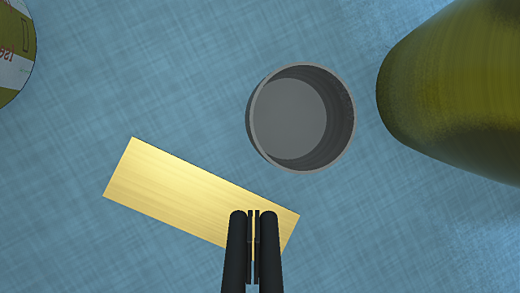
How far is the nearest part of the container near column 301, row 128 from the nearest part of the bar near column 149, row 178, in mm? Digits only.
18
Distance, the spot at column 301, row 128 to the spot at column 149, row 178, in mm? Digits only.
74
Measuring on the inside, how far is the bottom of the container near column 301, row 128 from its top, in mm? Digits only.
25
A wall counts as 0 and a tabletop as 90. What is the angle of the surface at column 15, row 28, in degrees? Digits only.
0
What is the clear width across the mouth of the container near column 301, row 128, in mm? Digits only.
43
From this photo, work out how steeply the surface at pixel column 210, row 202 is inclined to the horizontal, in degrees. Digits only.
0
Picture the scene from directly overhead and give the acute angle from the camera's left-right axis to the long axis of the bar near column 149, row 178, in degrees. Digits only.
27
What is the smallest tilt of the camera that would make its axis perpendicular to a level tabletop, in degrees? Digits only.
12
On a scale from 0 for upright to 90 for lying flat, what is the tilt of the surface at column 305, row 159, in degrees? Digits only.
10
